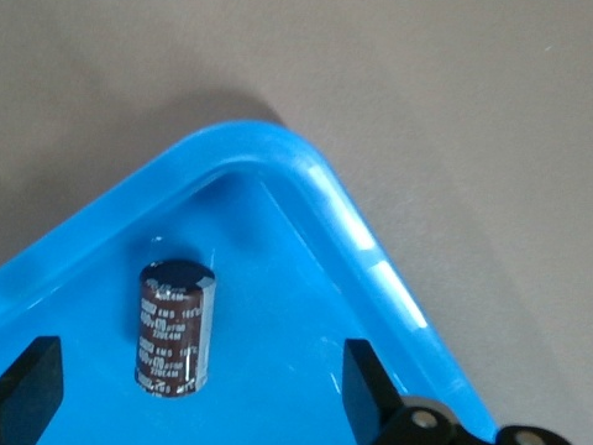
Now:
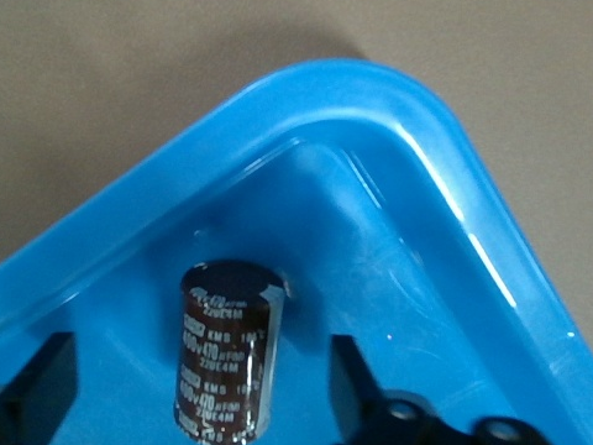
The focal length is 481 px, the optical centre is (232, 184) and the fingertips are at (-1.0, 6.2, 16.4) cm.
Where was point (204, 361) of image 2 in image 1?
[156, 332]
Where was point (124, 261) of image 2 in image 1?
[96, 260]
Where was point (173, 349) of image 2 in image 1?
[134, 327]
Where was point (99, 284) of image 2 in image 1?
[76, 279]
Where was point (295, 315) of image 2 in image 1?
[226, 300]
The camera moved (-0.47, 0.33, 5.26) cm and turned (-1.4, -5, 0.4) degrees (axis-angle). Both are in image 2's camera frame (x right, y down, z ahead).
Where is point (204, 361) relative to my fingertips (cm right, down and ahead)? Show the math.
In image 1: (156, 332)
Lens distortion: small
Without the rotation = (156, 332) rotated by (1.4, 5, -0.4) degrees = (200, 318)
Parallax in y = 318 − 361 = -43 px
Pixels from centre = 318 − 184 = 134 px
Depth = (focal length × move down − pixels from centre × move ahead) ÷ parallax = (481 × 0.33 − 134 × 5.26) ÷ (-43) = (158.73 − 704.84) ÷ (-43) = -546.11 ÷ (-43) = 12.7 cm
Right of the camera = (x − centre x) × depth ÷ focal length = (204 − 232) × 12.7 ÷ 481 = -0.7 cm
Down from the camera = (y − centre y) × depth ÷ focal length = (361 − 184) × 12.7 ÷ 481 = 4.7 cm
Offset = (right, down, depth) − fingertips = (-0.7, 4.7, 12.7) − (-1.0, 6.2, 16.4) = (0.3, -1.5, -3.7) cm
Between the fingers? no
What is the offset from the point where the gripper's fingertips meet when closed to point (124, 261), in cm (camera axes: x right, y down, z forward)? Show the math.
In image 1: (96, 260)
Lens distortion: small
Without the rotation = (96, 260) rotated by (1.4, 5, -0.4) degrees = (141, 247)
Parallax in x = 141 − 124 = 17 px
Pixels from centre = 141 − 232 = -91 px
Depth = (focal length × move right − pixels from centre × move ahead) ÷ parallax = (481 × (-0.47) − (-91) × 5.26) ÷ 17 = (-226.07 − (-478.66)) ÷ 17 = 252.59 ÷ 17 = 14.9 cm
Right of the camera = (x − centre x) × depth ÷ focal length = (124 − 232) × 14.9 ÷ 481 = -3.3 cm
Down from the camera = (y − centre y) × depth ÷ focal length = (261 − 184) × 14.9 ÷ 481 = 2.4 cm
Offset = (right, down, depth) − fingertips = (-3.3, 2.4, 14.9) − (-1.0, 6.2, 16.4) = (-2.3, -3.8, -1.5) cm
Between the fingers? no
